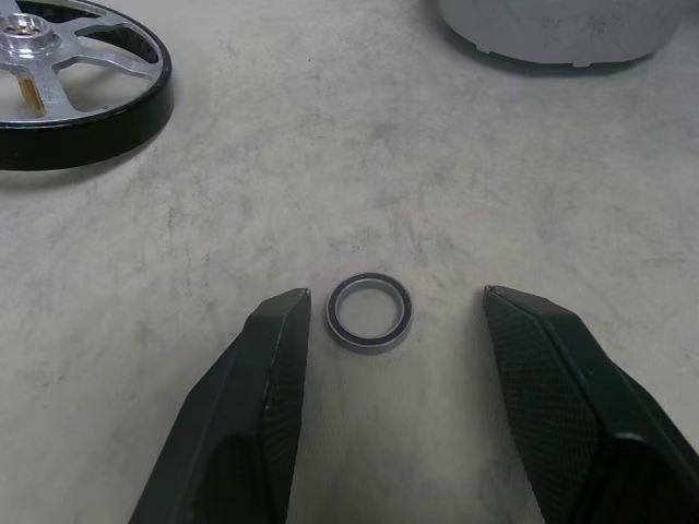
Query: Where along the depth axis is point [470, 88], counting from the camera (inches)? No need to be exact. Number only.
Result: 6
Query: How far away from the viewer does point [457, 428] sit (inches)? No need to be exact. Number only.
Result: 3
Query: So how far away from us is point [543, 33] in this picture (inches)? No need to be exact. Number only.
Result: 5
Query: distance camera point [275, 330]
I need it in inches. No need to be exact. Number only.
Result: 3
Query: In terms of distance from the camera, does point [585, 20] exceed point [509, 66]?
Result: nope
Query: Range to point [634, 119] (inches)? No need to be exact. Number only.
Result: 5
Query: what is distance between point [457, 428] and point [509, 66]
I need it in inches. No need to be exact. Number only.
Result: 5
